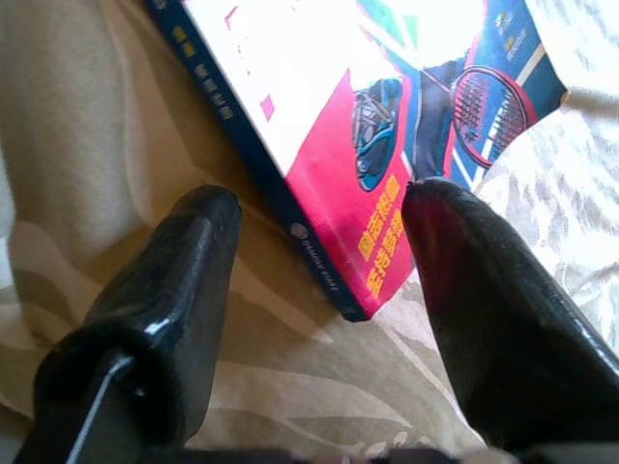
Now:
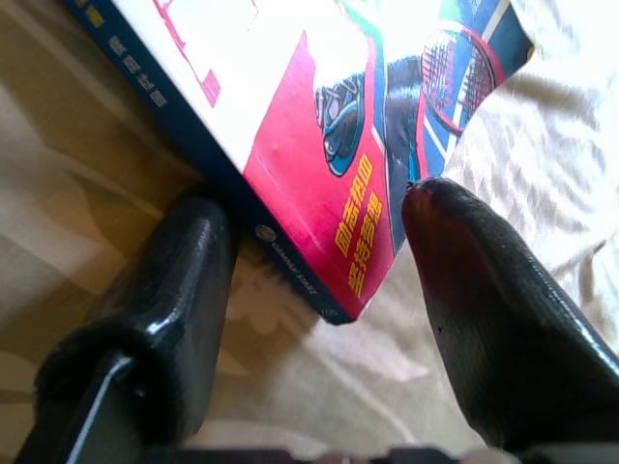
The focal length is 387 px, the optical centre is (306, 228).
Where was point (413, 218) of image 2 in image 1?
on the gripper
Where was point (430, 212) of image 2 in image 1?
on the gripper
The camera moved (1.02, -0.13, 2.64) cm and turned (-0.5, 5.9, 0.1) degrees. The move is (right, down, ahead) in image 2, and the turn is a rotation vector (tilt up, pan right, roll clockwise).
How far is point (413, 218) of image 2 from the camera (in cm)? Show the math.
Same point in image 1: it moves with the camera, so can't triangulate
Depth ≈ 9.5 cm
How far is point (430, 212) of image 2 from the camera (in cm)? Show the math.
Same point in image 1: it moves with the camera, so can't triangulate
Depth ≈ 8.5 cm
